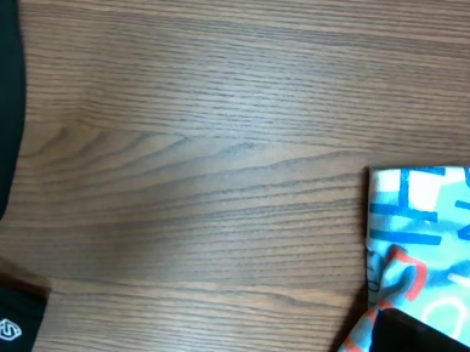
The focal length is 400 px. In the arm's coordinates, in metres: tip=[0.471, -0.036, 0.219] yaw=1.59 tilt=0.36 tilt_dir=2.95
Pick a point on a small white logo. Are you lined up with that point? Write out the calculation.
Small white logo: at (9, 331)
Where the gripper would land: (163, 196)
Offset right in the picture ~ -0.121 m
Offset up in the picture ~ -0.106 m
Picture right, in the arm's axes = (cos(yaw), sin(yaw)) = (cos(1.59), sin(1.59)) = (-0.019, 1.000)
Picture up, in the arm's axes = (-sin(yaw), cos(yaw)) = (-1.000, -0.019)
Move = offset right * picture right + offset up * picture up = -0.121 * (-0.019, 1.000) + (-0.106) * (-1.000, -0.019) = (0.108, -0.119) m
New position = tip + move = (0.471, -0.036) + (0.108, -0.119) = (0.579, -0.155) m
Distance to move = sqrt(0.108**2 + (-0.119)**2) = 0.161 m
Lined up (within 0.02 m)? 0.161 >= 0.02, so no
